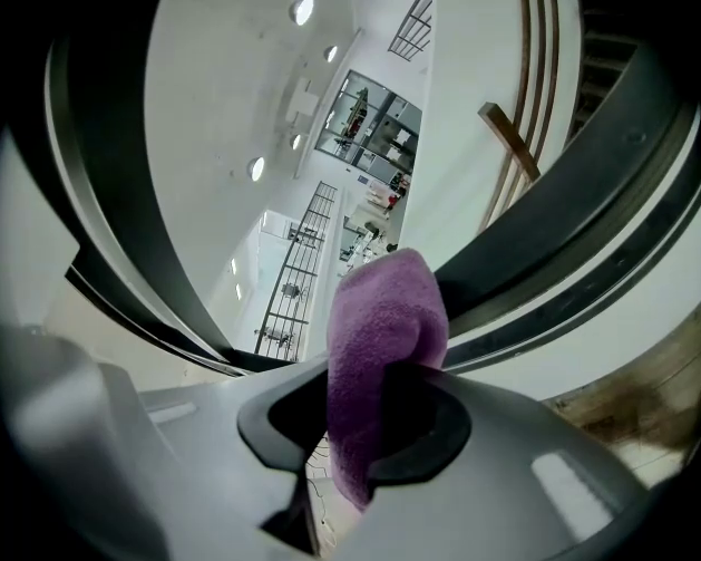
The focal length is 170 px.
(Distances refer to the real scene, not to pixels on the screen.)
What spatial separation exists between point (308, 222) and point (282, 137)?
3502 mm

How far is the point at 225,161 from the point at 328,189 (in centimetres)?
435.3

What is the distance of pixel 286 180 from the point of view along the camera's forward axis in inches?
233.03

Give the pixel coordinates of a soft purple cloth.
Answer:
(387, 320)

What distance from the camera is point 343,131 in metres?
5.218

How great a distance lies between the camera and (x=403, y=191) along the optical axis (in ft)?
21.666

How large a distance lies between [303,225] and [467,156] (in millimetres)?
4720

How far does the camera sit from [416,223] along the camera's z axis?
1735 millimetres

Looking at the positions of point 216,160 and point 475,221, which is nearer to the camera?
point 475,221

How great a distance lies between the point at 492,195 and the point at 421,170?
82.7 centimetres

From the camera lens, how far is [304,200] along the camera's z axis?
224.78 inches

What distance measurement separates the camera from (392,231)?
6.953 metres

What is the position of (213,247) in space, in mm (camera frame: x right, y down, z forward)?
(-2824, -662, 2911)

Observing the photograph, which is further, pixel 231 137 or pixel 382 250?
pixel 382 250

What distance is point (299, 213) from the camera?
5.231 metres

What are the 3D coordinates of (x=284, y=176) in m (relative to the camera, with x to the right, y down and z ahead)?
(-2.618, -4.039, 5.759)

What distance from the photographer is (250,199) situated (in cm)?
399.0

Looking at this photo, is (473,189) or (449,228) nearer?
(473,189)
